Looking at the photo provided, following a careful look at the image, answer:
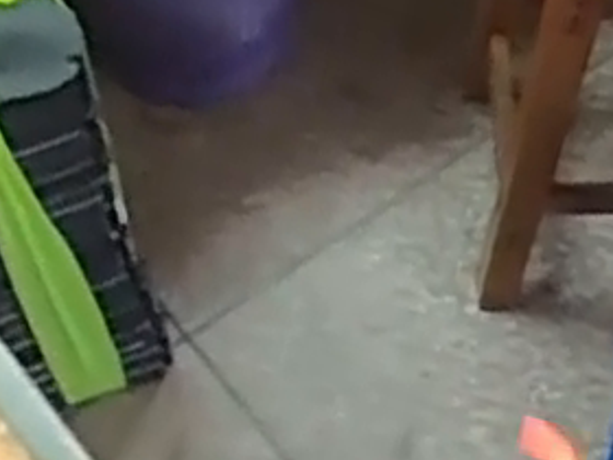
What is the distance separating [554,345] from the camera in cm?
131.3

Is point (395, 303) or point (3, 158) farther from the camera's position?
point (395, 303)

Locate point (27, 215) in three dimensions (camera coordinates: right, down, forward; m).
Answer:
(-0.203, -0.011, 1.062)

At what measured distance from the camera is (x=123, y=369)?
50.63 inches

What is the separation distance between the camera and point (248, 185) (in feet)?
4.724

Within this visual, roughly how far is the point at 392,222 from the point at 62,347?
358 mm

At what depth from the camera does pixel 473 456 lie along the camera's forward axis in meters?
1.268

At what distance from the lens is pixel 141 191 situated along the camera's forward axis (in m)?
1.422

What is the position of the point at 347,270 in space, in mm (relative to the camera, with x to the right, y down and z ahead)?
(39, 39, 1364)

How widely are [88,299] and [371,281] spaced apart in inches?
12.00

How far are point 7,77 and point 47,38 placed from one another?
0.123ft

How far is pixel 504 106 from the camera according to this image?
4.720 feet

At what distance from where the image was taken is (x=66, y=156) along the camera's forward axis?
1.036m

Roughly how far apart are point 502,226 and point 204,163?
35.2 centimetres

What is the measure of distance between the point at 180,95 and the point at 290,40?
0.128 metres

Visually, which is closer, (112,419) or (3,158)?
(3,158)

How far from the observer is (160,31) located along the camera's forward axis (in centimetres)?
140.2

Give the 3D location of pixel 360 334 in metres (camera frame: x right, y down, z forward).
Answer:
(0.051, 0.098, 1.332)

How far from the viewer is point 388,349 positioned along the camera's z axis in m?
1.325

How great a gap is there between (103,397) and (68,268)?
21.5cm
